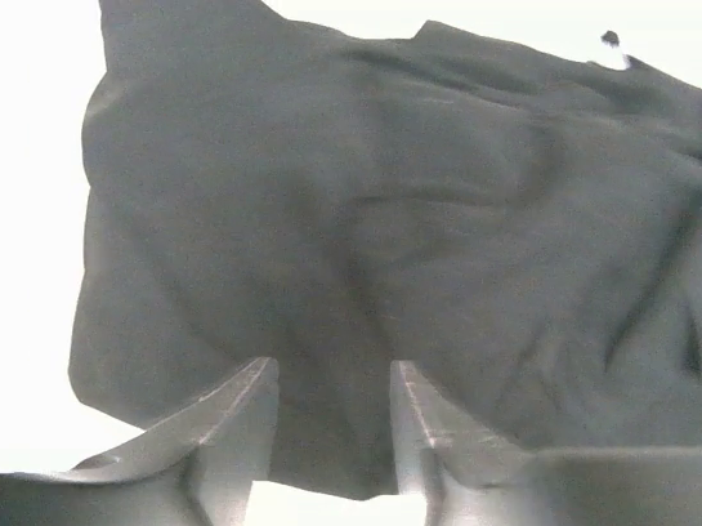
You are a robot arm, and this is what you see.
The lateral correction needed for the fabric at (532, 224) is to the right.
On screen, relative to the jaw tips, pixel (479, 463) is lower.
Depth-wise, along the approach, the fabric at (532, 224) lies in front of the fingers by 12.0 centimetres.
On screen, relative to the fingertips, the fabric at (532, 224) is higher.
